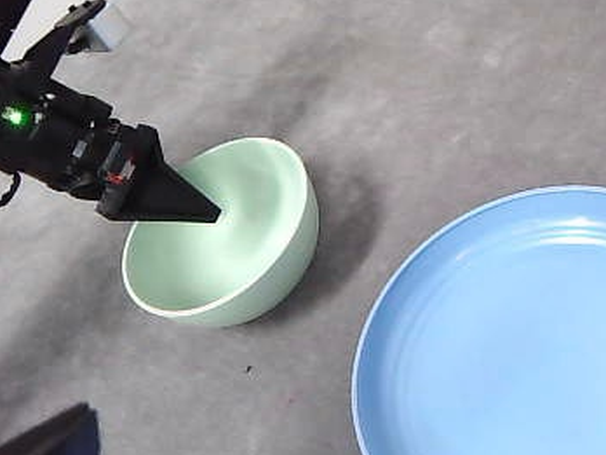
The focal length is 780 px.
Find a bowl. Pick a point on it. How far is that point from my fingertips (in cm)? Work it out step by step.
Where the fingertips would meet: at (392, 426), depth ≈ 12.3 cm
Bowl: at (220, 274), depth ≈ 53.7 cm
Ahead = object depth - fingertip depth = 53.7 - 12.3 = 41.4 cm
Right of the fingertips ≈ -11.5 cm
Down from the fingertips ≈ -0.5 cm
Distance = sqrt(ahead^2 + right^2 + down^2) = sqrt(41.4^2 + (-11.5)^2 + (-0.5)^2) = 43.0 cm
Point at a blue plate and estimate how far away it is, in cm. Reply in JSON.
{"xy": [533, 349], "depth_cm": 40.6}
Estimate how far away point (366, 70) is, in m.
0.60
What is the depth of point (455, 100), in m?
0.54
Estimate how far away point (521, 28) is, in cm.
55.6
